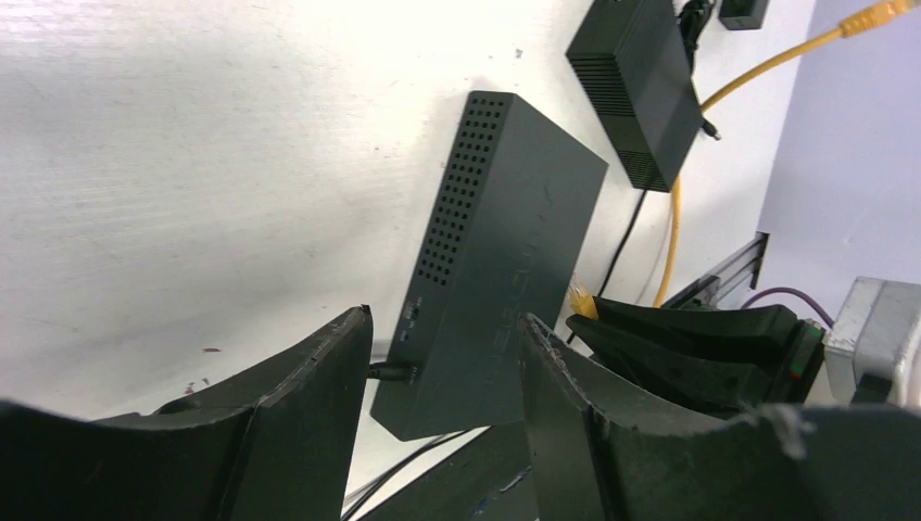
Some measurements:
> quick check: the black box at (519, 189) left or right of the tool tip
right
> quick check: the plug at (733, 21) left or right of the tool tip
right
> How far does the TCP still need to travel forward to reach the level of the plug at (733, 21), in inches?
12.3
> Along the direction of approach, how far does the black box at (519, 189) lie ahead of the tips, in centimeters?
8.2
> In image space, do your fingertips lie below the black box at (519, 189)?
yes
